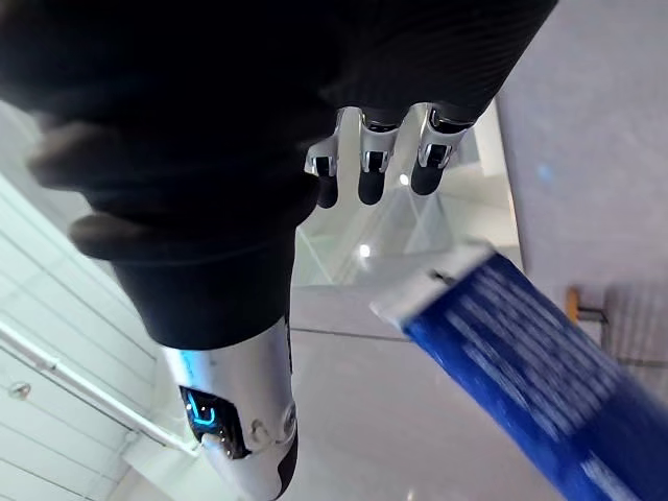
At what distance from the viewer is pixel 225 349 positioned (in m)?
0.067

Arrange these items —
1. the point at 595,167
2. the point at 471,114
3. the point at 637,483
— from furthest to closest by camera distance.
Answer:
the point at 595,167 → the point at 637,483 → the point at 471,114

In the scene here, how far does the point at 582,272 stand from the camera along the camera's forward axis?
46.8 centimetres

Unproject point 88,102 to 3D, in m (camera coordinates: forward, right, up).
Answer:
(0.041, -0.031, 0.021)

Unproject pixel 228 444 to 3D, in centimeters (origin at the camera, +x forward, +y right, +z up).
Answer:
(7.3, -2.3, -4.2)

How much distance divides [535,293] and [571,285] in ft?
1.410

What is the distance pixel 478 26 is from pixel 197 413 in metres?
0.095

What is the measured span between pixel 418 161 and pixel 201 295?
0.127m

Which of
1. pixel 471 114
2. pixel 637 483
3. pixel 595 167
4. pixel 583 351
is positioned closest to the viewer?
pixel 471 114

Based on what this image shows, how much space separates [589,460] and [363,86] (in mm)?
160

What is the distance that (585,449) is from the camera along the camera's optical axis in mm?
124

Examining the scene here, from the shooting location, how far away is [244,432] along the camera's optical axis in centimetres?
7.3

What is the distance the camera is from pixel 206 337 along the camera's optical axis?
0.065 meters

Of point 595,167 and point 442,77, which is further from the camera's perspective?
point 595,167

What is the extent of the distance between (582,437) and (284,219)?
0.153 m

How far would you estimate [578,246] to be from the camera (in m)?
0.443

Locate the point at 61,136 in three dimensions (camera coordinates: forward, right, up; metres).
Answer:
(0.044, -0.038, 0.018)

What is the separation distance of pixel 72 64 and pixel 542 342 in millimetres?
180

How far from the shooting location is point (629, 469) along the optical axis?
0.120 m

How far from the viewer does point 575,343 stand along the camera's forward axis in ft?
0.484

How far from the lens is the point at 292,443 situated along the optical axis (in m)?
0.085

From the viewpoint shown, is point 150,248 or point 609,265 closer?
point 150,248

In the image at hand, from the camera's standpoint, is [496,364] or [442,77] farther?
[496,364]
